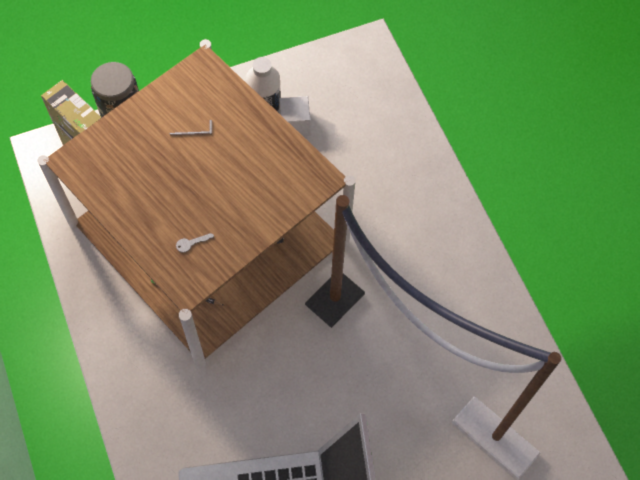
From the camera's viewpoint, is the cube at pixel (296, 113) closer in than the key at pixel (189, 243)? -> No.
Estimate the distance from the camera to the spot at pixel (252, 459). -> About 1.37m.
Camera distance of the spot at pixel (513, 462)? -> About 1.37m.
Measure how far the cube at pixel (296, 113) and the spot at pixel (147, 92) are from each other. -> About 0.27m.
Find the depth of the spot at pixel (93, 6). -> About 2.75m.
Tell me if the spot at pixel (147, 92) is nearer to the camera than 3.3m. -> Yes.
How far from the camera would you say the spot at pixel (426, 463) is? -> About 1.38m.
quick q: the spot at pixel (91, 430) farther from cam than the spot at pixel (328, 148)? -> Yes.
